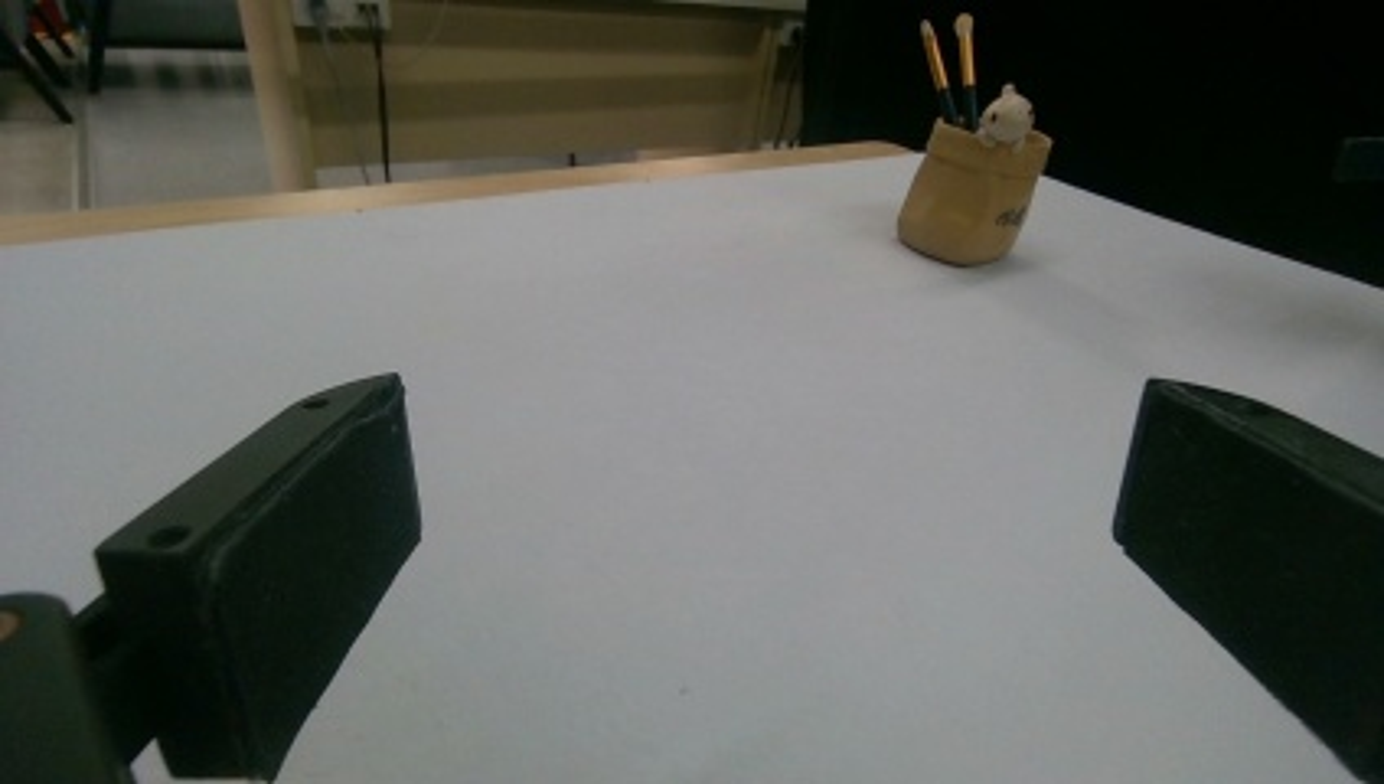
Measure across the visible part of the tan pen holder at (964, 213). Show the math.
True span ≈ 7.2 cm
Opposite edges: (920, 169), (1026, 212)
Apparent span = sqrt((1026 - 920)^2 + (212 - 169)^2) = 114 px
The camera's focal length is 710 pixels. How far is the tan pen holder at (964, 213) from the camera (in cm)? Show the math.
Depth = focal length * true span / apparent span = 710 * 7.2 / 114 = 44.8 cm
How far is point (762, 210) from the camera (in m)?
0.499
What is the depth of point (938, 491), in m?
0.259
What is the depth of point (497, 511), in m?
0.224
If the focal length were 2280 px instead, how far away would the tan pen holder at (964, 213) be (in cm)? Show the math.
Depth = focal length * true span / apparent span = 2280 * 7.2 / 114 = 144.0 cm
